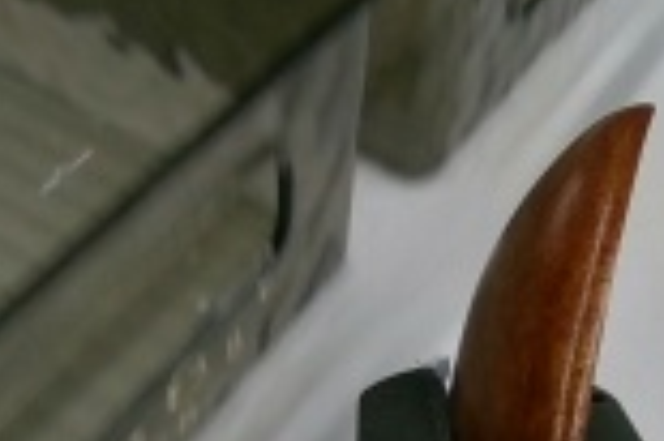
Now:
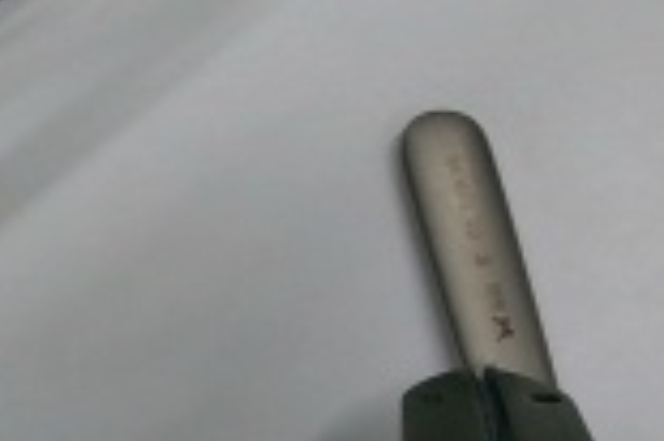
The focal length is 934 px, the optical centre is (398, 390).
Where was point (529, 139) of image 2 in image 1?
out of view
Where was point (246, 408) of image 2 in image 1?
out of view
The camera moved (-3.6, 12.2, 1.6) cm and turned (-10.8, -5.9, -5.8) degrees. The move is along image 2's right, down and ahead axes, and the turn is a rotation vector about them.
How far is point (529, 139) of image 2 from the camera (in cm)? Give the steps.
Same point in image 1: out of view, so can't triangulate
Depth ≈ 14.0 cm
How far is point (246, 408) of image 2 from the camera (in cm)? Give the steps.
Same point in image 1: out of view, so can't triangulate
Depth ≈ 12.1 cm
